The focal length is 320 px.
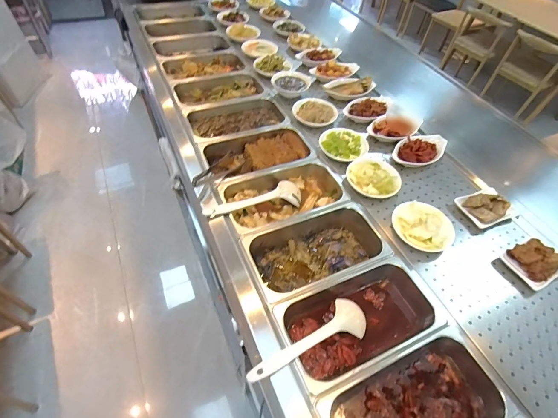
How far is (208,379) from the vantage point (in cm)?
135.9

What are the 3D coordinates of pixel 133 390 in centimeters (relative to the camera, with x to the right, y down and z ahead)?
(-63.0, 78.9, 136.8)

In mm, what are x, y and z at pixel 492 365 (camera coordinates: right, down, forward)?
(401, 295, 592)

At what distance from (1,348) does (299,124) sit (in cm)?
162.5

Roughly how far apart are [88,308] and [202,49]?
4.391ft

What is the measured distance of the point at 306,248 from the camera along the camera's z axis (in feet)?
2.632

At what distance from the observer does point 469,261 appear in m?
0.737

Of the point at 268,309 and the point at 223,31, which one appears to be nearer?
the point at 268,309

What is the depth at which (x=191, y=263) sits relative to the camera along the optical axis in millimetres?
1634

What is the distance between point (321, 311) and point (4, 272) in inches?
65.74

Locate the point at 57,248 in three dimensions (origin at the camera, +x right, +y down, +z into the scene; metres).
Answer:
(-1.167, 0.210, 1.664)

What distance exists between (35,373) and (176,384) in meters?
0.611

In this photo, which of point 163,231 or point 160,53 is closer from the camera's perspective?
point 160,53

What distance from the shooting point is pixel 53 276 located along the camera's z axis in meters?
1.608

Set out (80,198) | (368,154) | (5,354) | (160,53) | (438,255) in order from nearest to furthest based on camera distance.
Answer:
1. (438,255)
2. (368,154)
3. (160,53)
4. (5,354)
5. (80,198)

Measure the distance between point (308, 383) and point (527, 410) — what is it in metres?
0.384

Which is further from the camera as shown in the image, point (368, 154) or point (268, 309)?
point (368, 154)

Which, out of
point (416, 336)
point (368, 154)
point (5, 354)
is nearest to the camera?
point (416, 336)

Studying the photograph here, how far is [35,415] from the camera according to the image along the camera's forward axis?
50.63 inches

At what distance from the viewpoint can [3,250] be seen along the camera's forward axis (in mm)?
1517

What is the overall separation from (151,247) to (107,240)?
10.50 inches

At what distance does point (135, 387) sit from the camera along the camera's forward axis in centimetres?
137.4

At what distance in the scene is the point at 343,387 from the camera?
21.58 inches
